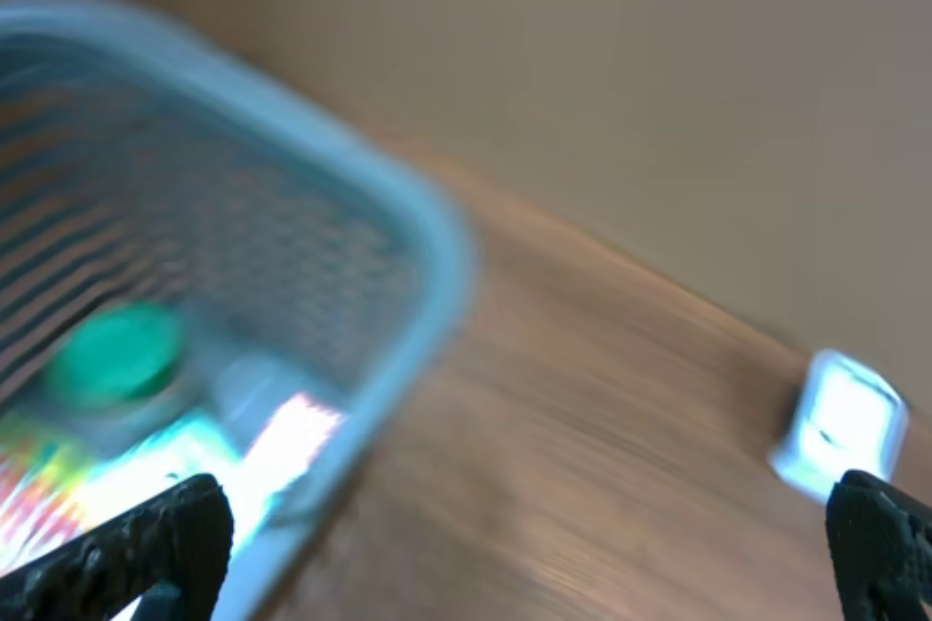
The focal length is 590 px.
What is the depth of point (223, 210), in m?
0.37
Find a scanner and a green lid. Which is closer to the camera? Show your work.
Scanner: pixel (841, 422), depth ≈ 58.2 cm
Green lid: pixel (119, 356), depth ≈ 38.4 cm
Compare the depths: 38.4 < 58.2
Closer to the camera: green lid
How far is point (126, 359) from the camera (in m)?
0.38
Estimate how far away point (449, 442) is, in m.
0.54
